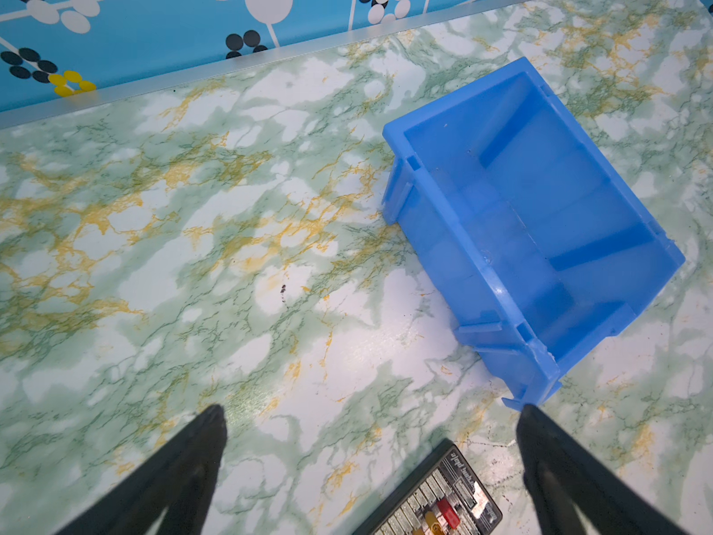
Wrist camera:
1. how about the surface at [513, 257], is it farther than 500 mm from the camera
no
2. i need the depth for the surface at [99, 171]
297 mm
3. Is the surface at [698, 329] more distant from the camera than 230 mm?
yes
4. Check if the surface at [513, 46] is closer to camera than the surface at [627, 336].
no
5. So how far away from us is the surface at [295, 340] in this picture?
288 mm
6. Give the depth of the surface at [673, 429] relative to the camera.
317 mm
